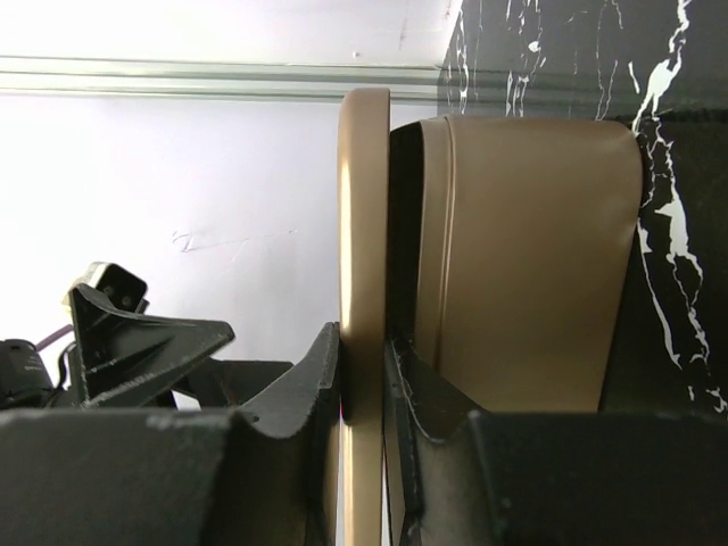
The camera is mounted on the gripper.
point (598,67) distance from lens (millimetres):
144
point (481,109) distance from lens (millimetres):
289
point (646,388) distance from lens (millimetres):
116
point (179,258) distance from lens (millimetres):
499
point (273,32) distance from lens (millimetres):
447
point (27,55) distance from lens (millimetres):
487
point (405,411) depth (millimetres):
78
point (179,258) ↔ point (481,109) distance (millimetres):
366
